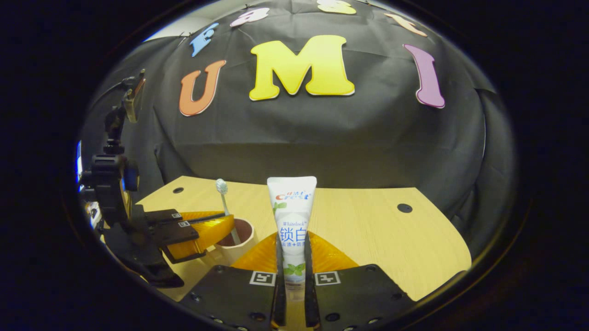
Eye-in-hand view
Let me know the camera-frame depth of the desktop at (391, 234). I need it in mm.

277 millimetres

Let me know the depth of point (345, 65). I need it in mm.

335 millimetres

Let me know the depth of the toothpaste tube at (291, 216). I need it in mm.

125 millimetres

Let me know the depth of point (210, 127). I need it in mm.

531 millimetres

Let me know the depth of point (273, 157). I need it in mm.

519 millimetres

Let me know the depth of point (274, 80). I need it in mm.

419 millimetres

